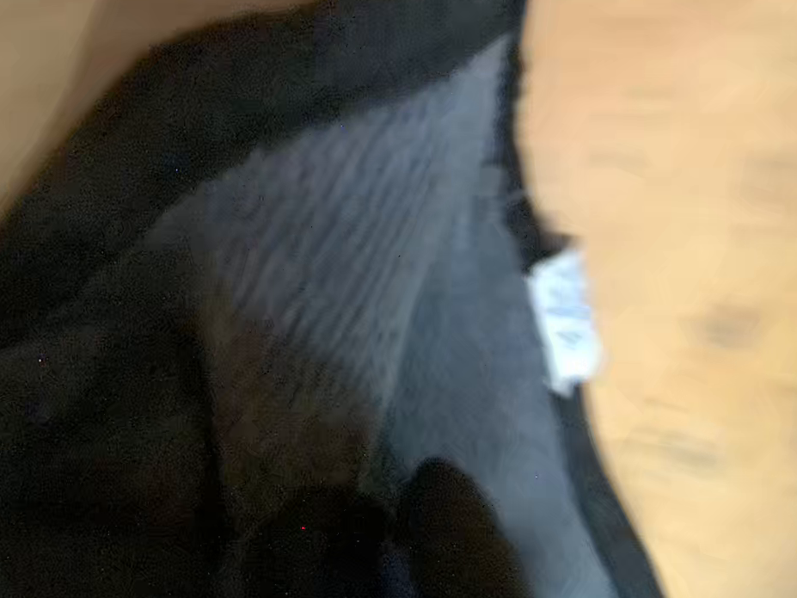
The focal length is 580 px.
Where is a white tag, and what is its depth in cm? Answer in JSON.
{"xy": [563, 313], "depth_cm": 10.3}
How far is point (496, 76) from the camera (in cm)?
8.6
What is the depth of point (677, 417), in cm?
12.0
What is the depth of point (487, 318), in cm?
9.6
